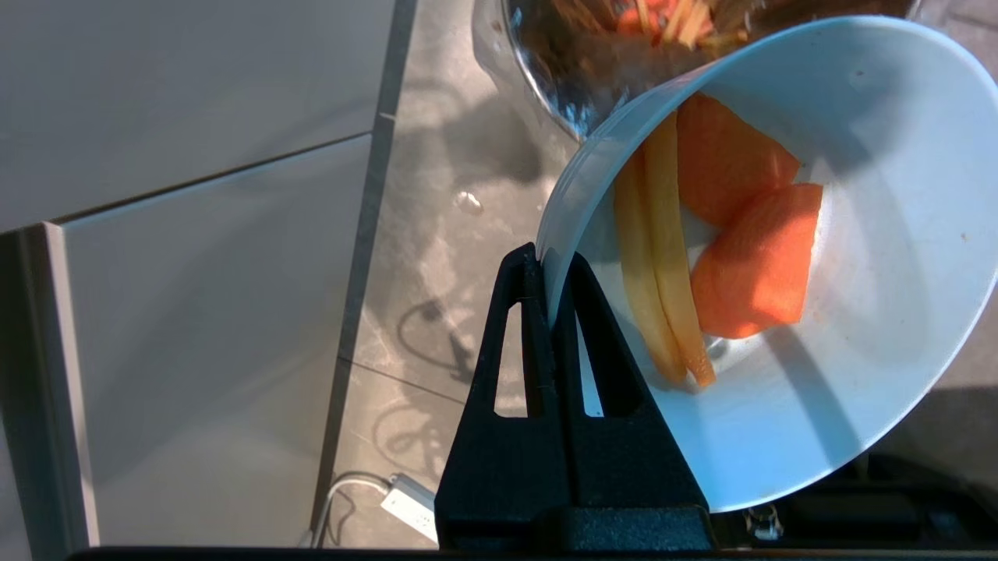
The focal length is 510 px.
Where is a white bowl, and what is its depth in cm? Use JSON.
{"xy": [861, 88], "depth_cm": 10.8}
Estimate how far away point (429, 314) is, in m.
0.69
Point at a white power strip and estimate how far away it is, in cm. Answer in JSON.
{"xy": [407, 501], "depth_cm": 80.8}
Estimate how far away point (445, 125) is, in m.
0.59
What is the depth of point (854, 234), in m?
0.14
